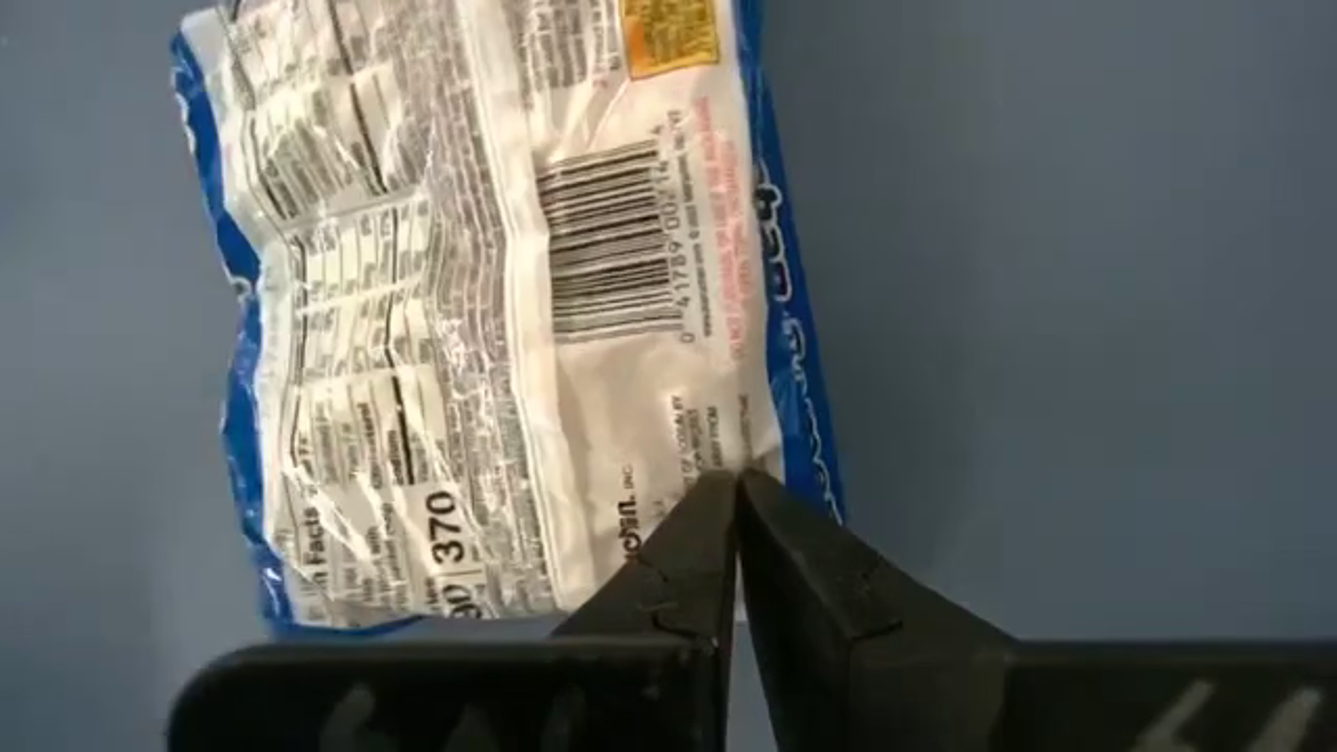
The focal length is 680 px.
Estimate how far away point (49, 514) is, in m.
0.163
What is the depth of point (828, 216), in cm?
12.0
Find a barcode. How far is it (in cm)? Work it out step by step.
Position in the image: (596, 189)
Opposite edges: (600, 154), (619, 335)
Apparent size = √((619 − 600)² + (335 − 154)²) = 182 px
Real size ≈ 2.7 cm
Depth = focal length × real size ÷ apparent size = 680 × 2.7 ÷ 182 = 10.1 cm
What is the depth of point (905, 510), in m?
0.121
